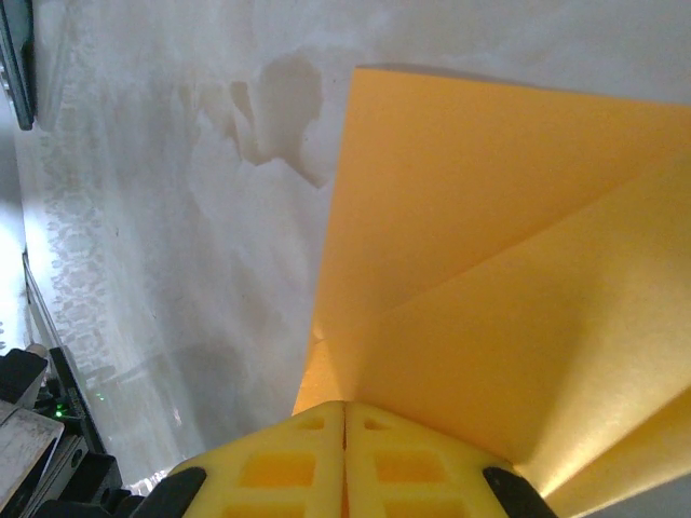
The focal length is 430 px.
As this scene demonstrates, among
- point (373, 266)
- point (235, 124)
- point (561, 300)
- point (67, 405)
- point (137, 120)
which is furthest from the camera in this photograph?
point (67, 405)

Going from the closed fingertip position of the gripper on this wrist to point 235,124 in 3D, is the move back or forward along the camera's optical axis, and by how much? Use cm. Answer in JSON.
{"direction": "forward", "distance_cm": 2.5}

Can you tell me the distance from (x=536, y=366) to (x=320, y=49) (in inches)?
2.92

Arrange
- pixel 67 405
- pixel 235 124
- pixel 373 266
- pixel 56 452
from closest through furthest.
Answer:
pixel 373 266
pixel 235 124
pixel 56 452
pixel 67 405

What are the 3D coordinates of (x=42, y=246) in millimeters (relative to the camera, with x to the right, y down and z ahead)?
(-311, -18, 431)

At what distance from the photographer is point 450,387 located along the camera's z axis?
0.249ft

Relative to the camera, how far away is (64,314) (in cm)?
39.4

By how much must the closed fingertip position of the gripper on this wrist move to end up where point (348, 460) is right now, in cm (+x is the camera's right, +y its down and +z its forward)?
(0.0, -0.4, -2.6)

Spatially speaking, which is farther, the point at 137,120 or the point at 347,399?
the point at 137,120

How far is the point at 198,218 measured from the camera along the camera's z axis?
0.145 metres

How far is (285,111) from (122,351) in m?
0.210

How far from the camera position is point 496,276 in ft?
0.219

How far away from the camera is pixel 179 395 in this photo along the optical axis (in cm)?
18.5

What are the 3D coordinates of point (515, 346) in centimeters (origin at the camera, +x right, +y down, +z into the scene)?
(2.7, 1.3, 6.6)

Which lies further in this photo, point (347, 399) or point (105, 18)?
point (105, 18)

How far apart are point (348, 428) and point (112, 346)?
0.243 m

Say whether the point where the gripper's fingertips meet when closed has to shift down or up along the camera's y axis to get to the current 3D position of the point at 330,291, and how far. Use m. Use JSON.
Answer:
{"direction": "up", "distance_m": 0.029}

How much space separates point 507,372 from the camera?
68mm

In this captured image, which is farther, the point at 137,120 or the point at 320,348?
the point at 137,120

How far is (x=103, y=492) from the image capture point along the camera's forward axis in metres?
0.158

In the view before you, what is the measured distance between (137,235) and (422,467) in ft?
0.570

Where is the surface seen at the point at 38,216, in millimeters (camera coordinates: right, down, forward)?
(-312, -48, 426)

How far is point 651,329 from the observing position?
5.2 centimetres

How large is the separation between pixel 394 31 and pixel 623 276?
0.179 ft

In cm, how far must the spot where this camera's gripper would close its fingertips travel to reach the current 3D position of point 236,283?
5.9

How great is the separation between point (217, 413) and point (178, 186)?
8.5cm

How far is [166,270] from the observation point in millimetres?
175
